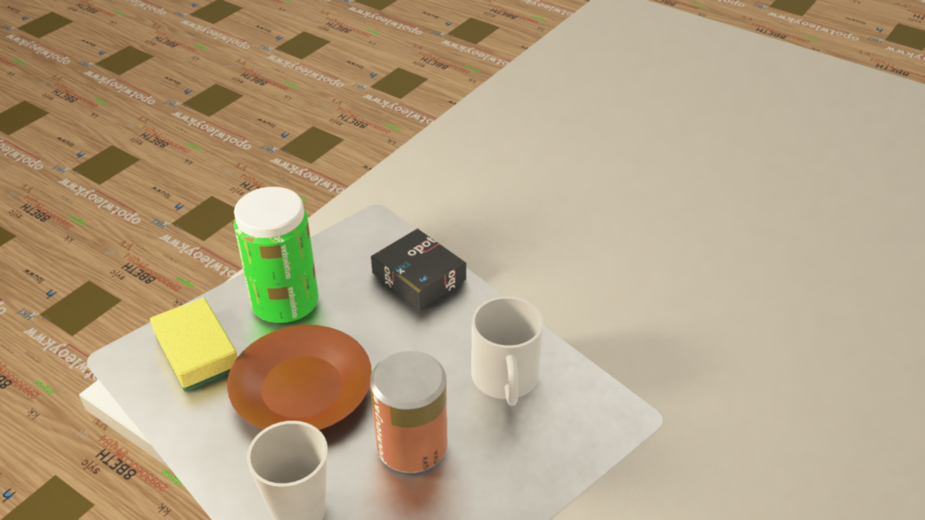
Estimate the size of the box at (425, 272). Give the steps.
Actual size ~ 9.6 cm
Edges: (389, 245), (449, 290)
Size in pixels = sqrt((449 - 389)**2 + (290 - 245)**2) = 75 px
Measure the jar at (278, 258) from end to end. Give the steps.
Actual size ~ 16.0 cm
Edges: (263, 187), (291, 320)
Size in pixels = sqrt((291 - 263)**2 + (320 - 187)**2) = 136 px
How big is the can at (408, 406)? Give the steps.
Actual size ~ 12.5 cm
Edges: (407, 351), (410, 472)
Size in pixels = sqrt((410 - 407)**2 + (472 - 351)**2) = 121 px
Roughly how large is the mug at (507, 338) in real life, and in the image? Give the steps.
Actual size ~ 11.3 cm
Edges: (506, 400), (508, 297)
Size in pixels = sqrt((508 - 506)**2 + (400 - 297)**2) = 103 px
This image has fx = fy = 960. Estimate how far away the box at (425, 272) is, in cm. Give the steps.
Depth = focal length * actual size / size in pixels = 960 * 9.6 / 75 = 122.9 cm
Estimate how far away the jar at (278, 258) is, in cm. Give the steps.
Depth = focal length * actual size / size in pixels = 960 * 16.0 / 136 = 112.9 cm
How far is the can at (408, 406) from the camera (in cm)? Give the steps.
Depth = focal length * actual size / size in pixels = 960 * 12.5 / 121 = 99.2 cm
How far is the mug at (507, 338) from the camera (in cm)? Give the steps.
Depth = focal length * actual size / size in pixels = 960 * 11.3 / 103 = 105.3 cm
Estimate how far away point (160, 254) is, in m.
2.355
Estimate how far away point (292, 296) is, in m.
1.103
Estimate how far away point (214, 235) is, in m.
2.408
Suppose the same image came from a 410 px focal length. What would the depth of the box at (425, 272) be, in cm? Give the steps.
Depth = focal length * actual size / size in pixels = 410 * 9.6 / 75 = 52.5 cm
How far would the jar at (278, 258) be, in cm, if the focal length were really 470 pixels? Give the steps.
Depth = focal length * actual size / size in pixels = 470 * 16.0 / 136 = 55.3 cm
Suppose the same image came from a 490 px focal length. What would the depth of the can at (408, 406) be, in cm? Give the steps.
Depth = focal length * actual size / size in pixels = 490 * 12.5 / 121 = 50.6 cm
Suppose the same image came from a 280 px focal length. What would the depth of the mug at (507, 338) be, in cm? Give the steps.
Depth = focal length * actual size / size in pixels = 280 * 11.3 / 103 = 30.7 cm
